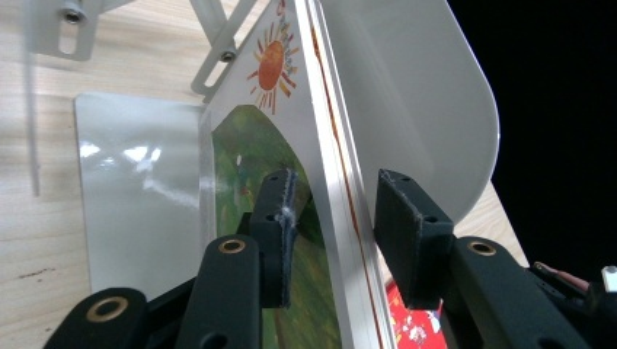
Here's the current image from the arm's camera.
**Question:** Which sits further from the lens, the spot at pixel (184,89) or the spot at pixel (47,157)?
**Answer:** The spot at pixel (184,89)

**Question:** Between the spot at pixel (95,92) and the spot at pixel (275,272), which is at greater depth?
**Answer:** The spot at pixel (95,92)

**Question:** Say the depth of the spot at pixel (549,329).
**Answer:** 4.9 centimetres

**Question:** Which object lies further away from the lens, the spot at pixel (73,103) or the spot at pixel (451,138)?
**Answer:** The spot at pixel (73,103)

